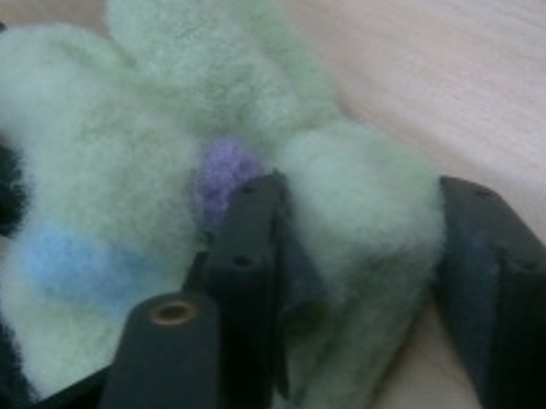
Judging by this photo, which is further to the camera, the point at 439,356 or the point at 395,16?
the point at 395,16

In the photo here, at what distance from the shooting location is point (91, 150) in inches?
4.73

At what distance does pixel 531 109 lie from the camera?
4.32 inches

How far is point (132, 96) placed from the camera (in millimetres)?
128

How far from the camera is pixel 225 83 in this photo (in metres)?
0.118

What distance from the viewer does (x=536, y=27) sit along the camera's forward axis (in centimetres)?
11.4

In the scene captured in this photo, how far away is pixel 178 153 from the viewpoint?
11.7cm

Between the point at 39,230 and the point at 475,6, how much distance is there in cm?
10.4

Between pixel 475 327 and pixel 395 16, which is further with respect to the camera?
pixel 395 16

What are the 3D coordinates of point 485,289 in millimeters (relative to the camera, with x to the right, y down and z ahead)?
(28, 11, 73)

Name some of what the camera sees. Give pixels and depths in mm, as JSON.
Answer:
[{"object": "plush toy", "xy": [150, 147], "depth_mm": 124}]

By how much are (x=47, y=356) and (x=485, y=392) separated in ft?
0.244

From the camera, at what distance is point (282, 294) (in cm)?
8.1

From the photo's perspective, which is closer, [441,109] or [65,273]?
[65,273]

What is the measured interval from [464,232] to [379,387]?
30 mm

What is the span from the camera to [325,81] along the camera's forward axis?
0.442ft

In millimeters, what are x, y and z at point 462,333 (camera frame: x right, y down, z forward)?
(28, 19, 81)

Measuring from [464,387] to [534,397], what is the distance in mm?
30
